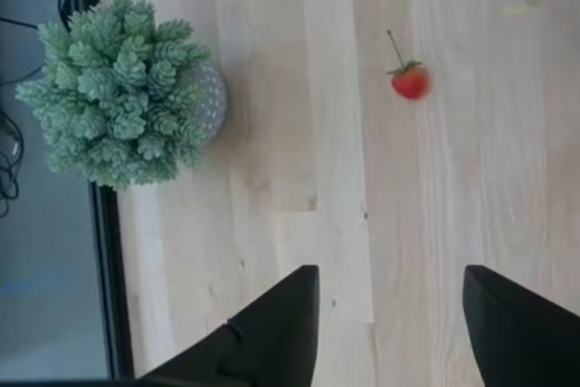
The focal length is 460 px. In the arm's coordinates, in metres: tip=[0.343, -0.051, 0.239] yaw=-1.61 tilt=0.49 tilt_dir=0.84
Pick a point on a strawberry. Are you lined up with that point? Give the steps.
Strawberry: pixel (411, 75)
Where the gripper would land: (496, 222)
Offset right in the image ~ -0.062 m
Offset up in the image ~ 0.113 m
Image right, in the arm's axes = (cos(yaw), sin(yaw)) = (cos(-1.61), sin(-1.61)) = (-0.039, -0.999)
Image up, in the arm's axes = (-sin(yaw), cos(yaw)) = (0.999, -0.039)
Move = offset right * image right + offset up * image up = -0.062 * (-0.039, -0.999) + 0.113 * (0.999, -0.039) = (0.115, 0.058) m
New position = tip + move = (0.343, -0.051) + (0.115, 0.058) = (0.458, 0.007) m
Distance to move = sqrt(0.115**2 + 0.058**2) = 0.129 m
Lined up (within 0.02 m)? 0.129 >= 0.02, so no
